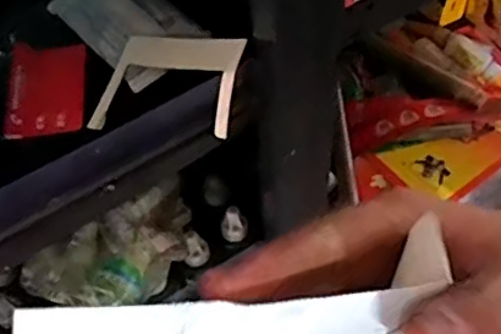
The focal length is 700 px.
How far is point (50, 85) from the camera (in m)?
0.496
